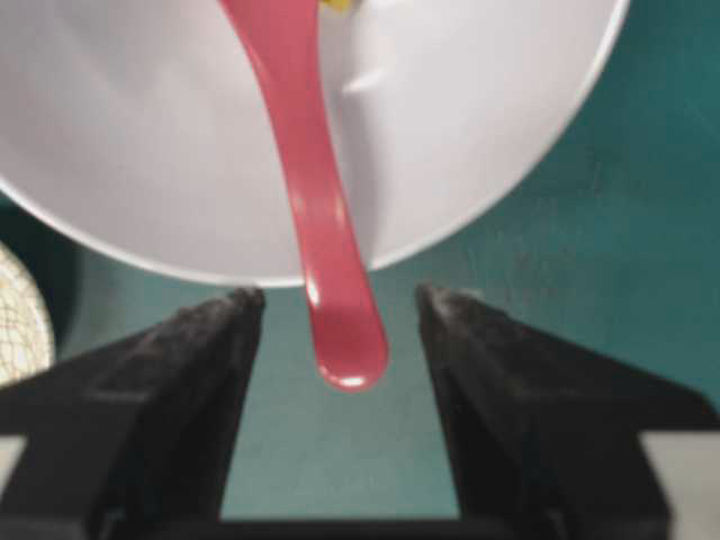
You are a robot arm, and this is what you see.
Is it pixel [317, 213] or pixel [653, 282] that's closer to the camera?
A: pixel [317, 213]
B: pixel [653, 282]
A
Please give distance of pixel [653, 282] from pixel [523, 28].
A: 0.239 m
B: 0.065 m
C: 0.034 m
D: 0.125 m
D
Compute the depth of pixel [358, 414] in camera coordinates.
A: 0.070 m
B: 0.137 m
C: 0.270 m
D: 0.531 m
C
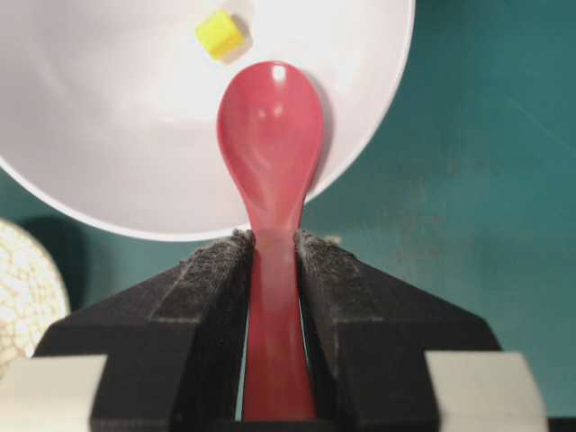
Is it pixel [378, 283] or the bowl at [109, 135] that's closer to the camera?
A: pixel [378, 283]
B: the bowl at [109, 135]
A
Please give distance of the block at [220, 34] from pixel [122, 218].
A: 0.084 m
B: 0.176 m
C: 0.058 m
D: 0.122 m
A
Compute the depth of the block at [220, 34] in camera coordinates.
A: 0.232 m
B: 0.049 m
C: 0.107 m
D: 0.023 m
A
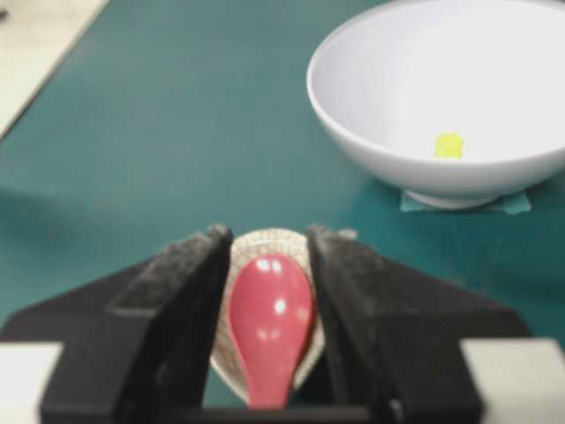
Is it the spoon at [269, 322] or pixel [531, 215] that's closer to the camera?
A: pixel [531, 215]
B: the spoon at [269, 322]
B
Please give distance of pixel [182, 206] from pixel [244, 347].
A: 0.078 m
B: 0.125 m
B
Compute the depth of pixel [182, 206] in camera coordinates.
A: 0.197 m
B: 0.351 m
B
